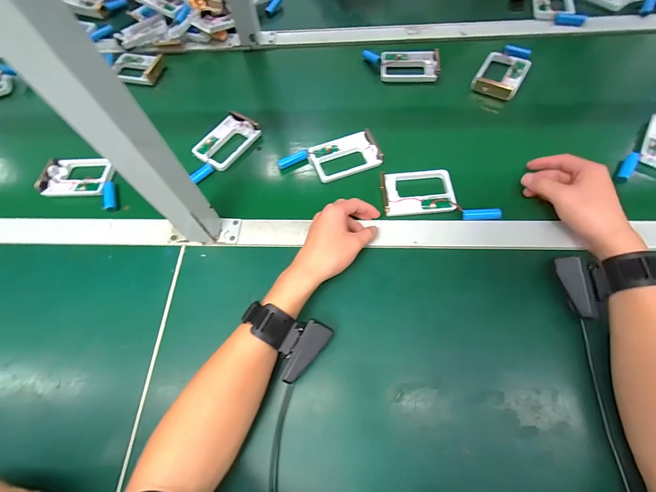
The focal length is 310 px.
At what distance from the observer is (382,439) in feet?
1.075

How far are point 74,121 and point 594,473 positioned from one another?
549 millimetres

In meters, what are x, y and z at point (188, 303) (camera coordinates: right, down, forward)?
(-0.183, 0.075, 0.411)

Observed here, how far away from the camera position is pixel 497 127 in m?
1.135

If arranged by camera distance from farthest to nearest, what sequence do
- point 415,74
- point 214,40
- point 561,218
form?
point 214,40 > point 415,74 > point 561,218

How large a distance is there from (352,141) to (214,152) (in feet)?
0.738

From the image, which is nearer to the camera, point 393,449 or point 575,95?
point 393,449

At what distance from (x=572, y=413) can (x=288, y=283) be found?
12.60 inches

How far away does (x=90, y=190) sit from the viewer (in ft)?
1.636

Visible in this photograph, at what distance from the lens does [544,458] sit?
1.011 feet

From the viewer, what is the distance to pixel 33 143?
29.76 inches

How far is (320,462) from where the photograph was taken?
31.9 cm

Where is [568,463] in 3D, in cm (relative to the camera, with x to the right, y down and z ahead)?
(23.3, 21.0, 30.3)

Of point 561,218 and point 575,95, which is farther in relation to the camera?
point 575,95

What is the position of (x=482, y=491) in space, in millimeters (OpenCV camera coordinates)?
(148, 234, 299)

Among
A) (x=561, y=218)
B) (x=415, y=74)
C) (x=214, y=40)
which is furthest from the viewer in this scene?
(x=214, y=40)

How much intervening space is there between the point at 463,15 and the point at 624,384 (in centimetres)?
77.7

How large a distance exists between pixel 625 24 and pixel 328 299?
779mm

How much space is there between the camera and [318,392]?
0.347 meters

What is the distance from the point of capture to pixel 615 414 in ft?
1.019

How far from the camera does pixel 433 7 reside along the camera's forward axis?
0.743 meters

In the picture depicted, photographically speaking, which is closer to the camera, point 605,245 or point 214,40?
point 605,245

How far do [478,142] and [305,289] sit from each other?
3.665 ft
